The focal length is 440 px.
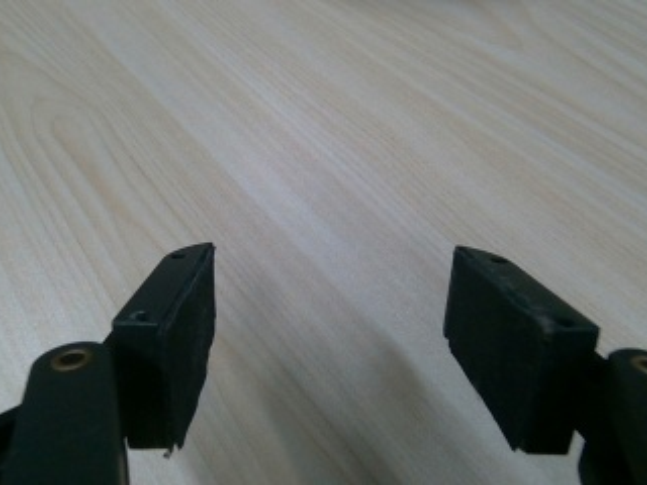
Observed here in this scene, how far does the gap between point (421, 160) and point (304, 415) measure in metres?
0.095

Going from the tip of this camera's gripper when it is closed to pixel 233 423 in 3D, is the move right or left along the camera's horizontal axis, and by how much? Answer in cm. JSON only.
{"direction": "left", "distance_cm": 2.3}

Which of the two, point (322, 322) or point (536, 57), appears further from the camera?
point (536, 57)

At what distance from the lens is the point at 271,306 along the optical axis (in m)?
0.130

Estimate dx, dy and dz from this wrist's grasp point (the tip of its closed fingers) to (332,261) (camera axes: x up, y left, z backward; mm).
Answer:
(0, -3, -26)

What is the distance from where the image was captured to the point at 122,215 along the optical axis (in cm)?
14.2

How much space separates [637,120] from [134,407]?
195mm

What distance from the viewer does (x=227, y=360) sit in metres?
0.122

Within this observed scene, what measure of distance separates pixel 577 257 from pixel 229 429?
117 mm

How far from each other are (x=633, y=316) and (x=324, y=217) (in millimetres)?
96

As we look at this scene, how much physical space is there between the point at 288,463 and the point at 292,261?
0.057 metres

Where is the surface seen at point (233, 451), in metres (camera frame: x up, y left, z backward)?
(-0.054, 0.023, -0.111)

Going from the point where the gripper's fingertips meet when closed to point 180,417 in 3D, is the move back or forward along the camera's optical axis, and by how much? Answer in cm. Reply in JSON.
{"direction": "back", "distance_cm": 4.3}

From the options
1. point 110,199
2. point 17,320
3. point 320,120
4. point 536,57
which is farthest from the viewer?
point 536,57

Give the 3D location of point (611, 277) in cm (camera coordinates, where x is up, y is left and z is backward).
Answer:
(-1.1, -8.8, -14.1)

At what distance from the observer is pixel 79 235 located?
0.451 ft

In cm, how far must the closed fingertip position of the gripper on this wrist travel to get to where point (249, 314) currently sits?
3.1

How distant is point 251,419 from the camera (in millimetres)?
115

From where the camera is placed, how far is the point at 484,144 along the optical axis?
164 millimetres

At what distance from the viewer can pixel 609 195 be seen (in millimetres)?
156

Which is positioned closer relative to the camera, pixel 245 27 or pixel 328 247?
pixel 328 247

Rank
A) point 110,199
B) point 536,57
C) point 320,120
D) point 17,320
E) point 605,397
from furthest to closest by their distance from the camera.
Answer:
point 536,57 > point 320,120 > point 110,199 > point 17,320 > point 605,397

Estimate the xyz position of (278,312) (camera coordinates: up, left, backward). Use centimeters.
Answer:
(-2.1, 1.4, -12.9)

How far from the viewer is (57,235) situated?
0.137 m

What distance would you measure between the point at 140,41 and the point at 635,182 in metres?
0.199

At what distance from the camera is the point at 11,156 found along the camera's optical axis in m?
0.151

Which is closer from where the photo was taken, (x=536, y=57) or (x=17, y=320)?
(x=17, y=320)
